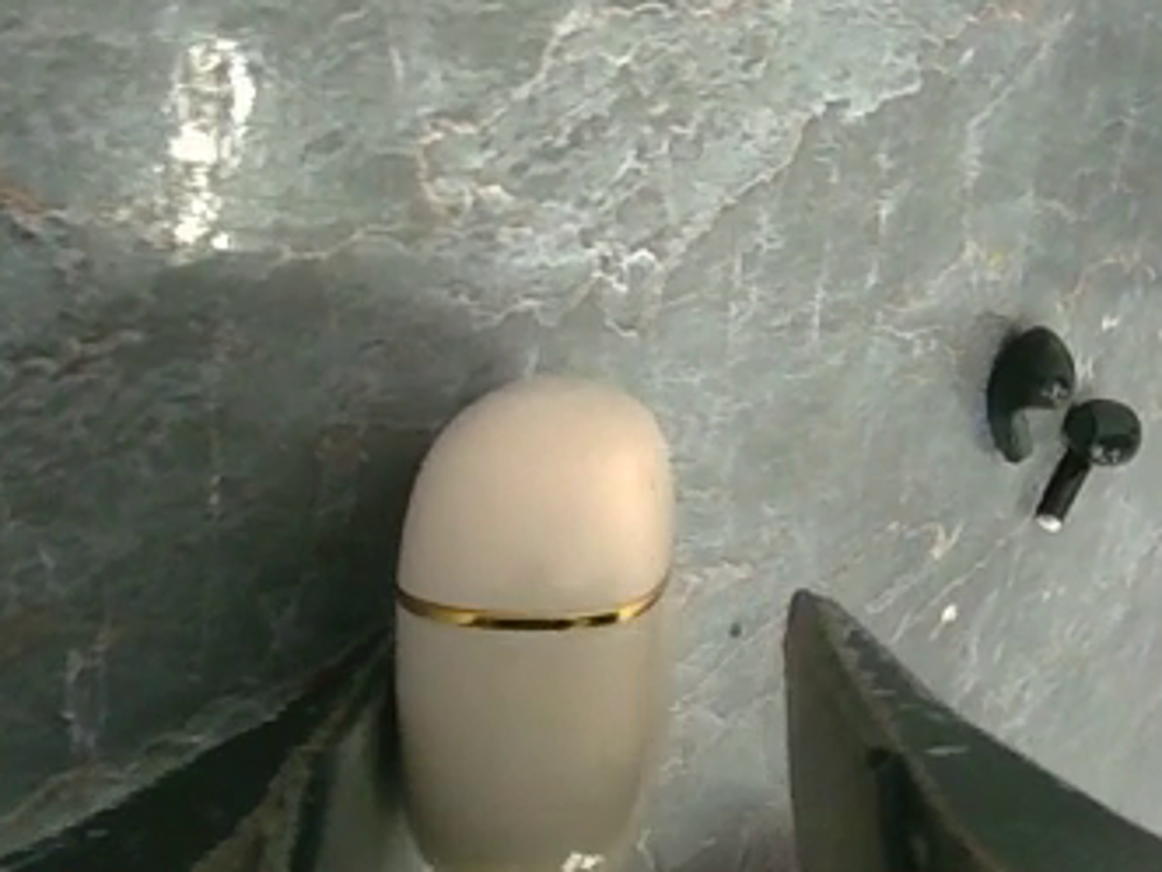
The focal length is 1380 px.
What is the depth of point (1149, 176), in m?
0.292
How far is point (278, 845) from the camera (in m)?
0.088
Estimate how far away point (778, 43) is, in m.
0.167
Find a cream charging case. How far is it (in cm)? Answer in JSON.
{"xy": [540, 534], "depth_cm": 11.8}
